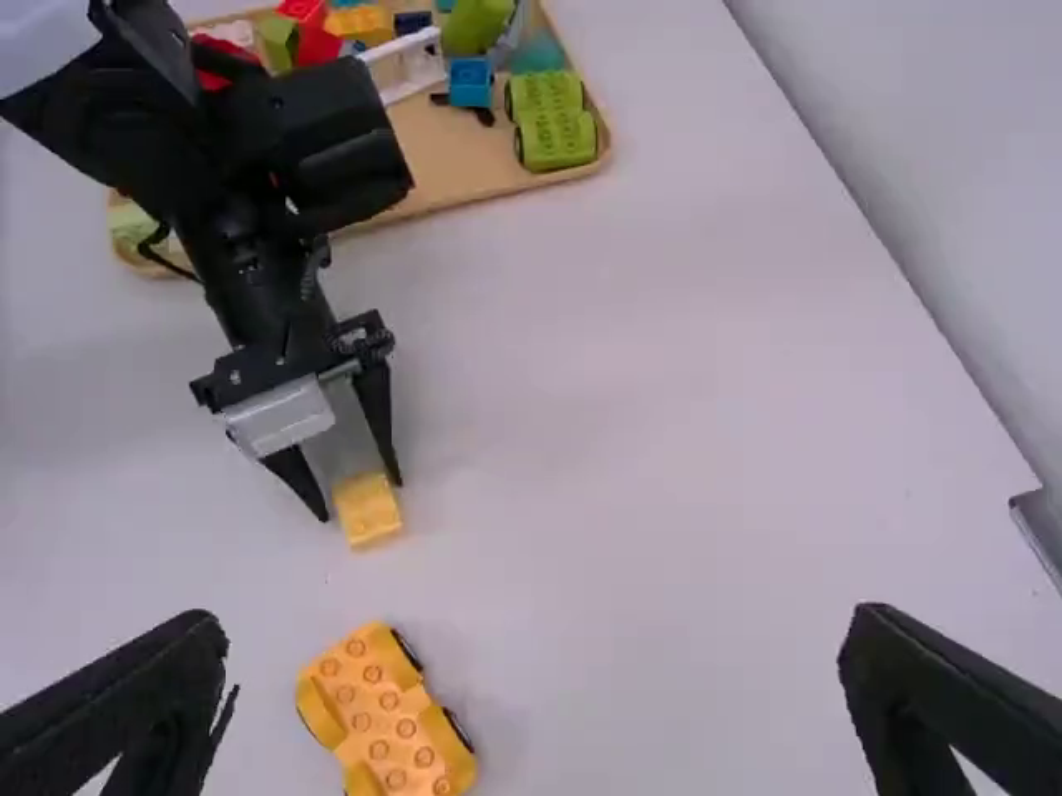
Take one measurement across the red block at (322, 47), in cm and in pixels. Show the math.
Physical size ≈ 3.3 cm
Edge pixels: (298, 45), (340, 50)
Size in pixels = √((340 - 298)² + (50 - 45)²) = 42 px
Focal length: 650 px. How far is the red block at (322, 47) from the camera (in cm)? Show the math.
Distance = focal length × physical size / size in pixels = 650 × 3.3 / 42 = 51.1 cm
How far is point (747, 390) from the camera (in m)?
0.430
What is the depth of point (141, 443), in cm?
40.5
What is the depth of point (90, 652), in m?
0.352
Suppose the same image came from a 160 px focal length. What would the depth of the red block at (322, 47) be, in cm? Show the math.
Distance = focal length × physical size / size in pixels = 160 × 3.3 / 42 = 12.6 cm
